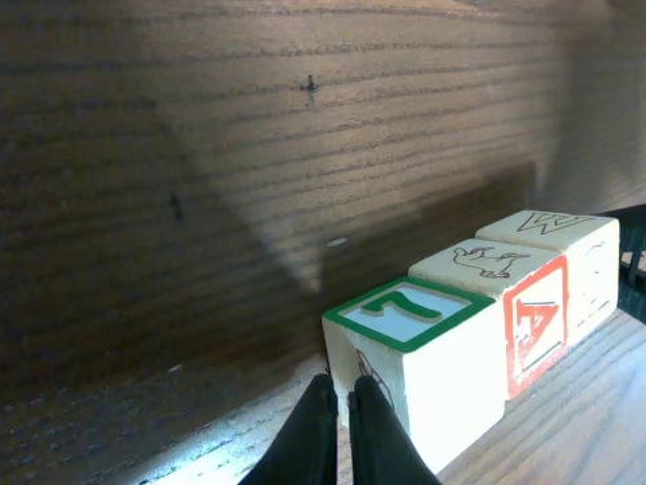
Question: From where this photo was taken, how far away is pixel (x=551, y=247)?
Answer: Depth: 11.2 centimetres.

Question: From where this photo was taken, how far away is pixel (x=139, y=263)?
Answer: Depth: 8.1 centimetres.

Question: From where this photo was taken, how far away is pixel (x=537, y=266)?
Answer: Depth: 10.4 centimetres.

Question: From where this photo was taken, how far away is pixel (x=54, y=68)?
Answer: Depth: 7.0 centimetres.

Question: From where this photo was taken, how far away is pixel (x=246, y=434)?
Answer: Depth: 9.9 centimetres.

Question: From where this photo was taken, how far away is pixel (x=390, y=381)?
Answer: Depth: 8.8 centimetres.

